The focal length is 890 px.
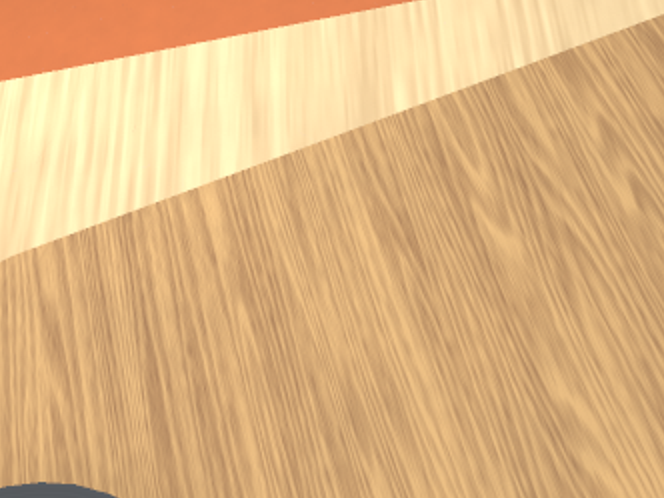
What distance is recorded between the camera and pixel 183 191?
0.466 metres

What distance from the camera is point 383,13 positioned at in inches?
19.36

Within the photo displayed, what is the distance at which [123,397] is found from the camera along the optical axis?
0.418 m

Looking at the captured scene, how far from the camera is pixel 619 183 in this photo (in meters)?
0.410

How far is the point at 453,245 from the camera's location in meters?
0.415

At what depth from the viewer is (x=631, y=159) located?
0.414 m
